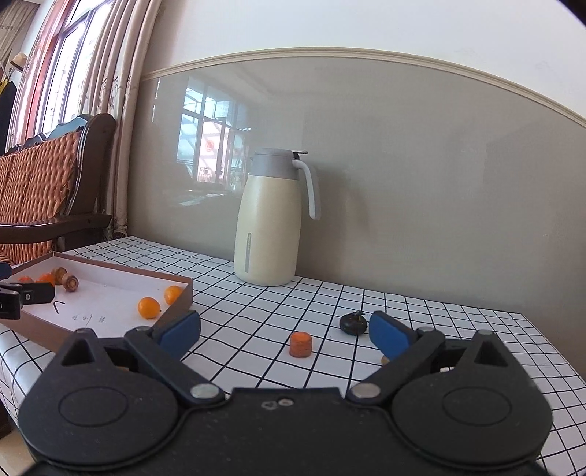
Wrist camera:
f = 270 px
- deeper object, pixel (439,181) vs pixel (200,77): pixel (200,77)
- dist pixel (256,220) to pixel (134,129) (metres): 0.642
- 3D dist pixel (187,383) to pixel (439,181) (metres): 0.628
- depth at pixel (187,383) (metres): 0.059
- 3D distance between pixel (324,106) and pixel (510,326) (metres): 0.656
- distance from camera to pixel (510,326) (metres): 0.419
